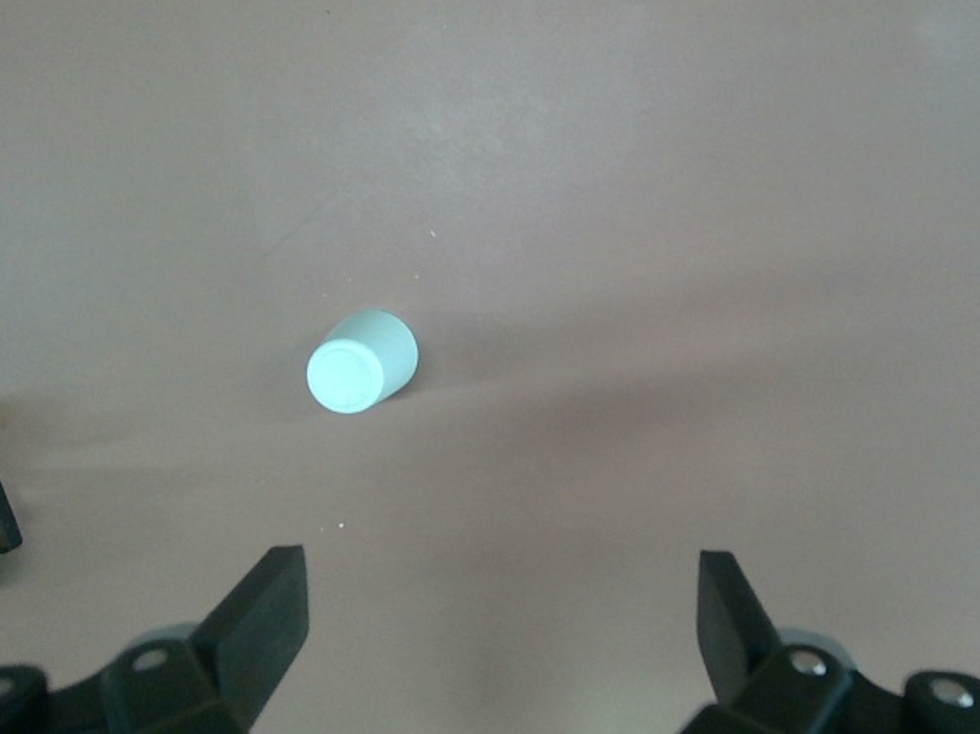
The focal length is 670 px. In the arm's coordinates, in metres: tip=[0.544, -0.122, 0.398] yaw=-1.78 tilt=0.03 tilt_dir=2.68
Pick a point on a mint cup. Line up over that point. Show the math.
Mint cup: at (362, 364)
Where the gripper would land: (539, 326)
Gap right in the image ≈ -0.126 m
Gap up in the image ≈ -0.012 m
Image right, in the arm's axes = (cos(yaw), sin(yaw)) = (cos(-1.78), sin(-1.78)) = (-0.208, -0.978)
Image up, in the arm's axes = (-sin(yaw), cos(yaw)) = (0.978, -0.208)
Move = gap right · image right + gap up · image up = -0.126 · (-0.208, -0.978) + (-0.012) · (0.978, -0.208) = (0.014, 0.126) m
Target = tip + move = (0.544, -0.122) + (0.014, 0.126) = (0.558, 0.004) m
Distance to move = √(0.014² + 0.126²) = 0.127 m
Lined up to begin with (within 0.02 m)? 0.127 ≥ 0.02, so no
